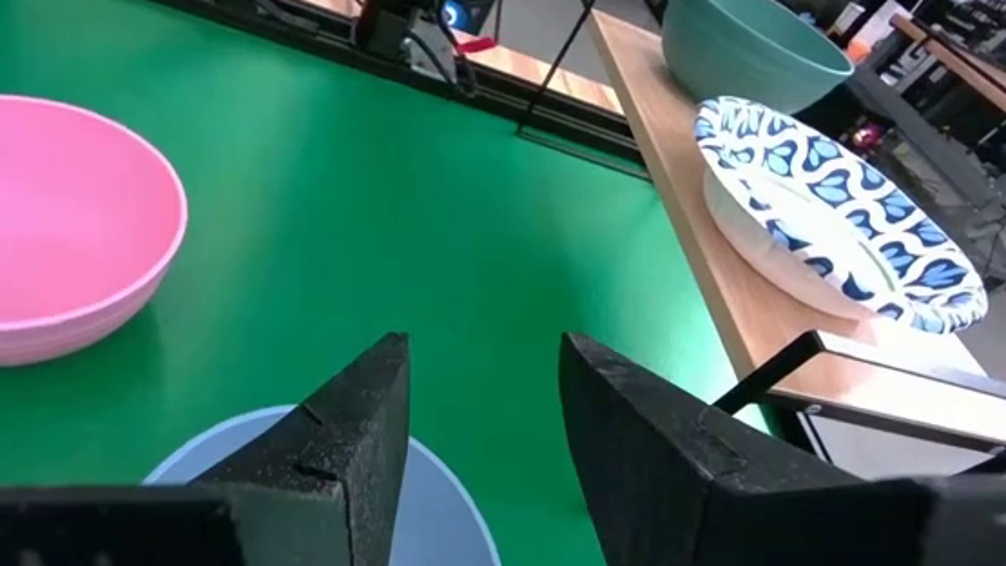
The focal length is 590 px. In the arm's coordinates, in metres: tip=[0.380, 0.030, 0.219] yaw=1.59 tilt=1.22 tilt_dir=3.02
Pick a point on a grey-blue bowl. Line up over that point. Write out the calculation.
Grey-blue bowl: at (446, 503)
Where the gripper would land: below the image
Error right in the image: about 0.046 m
Error up in the image: about 0.053 m
Image right, in the arm's axes = (cos(yaw), sin(yaw)) = (cos(1.59), sin(1.59)) = (-0.019, 1.000)
Image up, in the arm's axes = (-sin(yaw), cos(yaw)) = (-1.000, -0.019)
Move = error right * image right + error up * image up = 0.046 * (-0.019, 1.000) + 0.053 * (-1.000, -0.019) = (-0.054, 0.045) m
Target = tip + move = (0.380, 0.030) + (-0.054, 0.045) = (0.326, 0.075) m
Distance to move = sqrt((-0.054)^2 + 0.045^2) = 0.070 m
Lined up to begin with (within 0.02 m)? 0.070 >= 0.02, so no
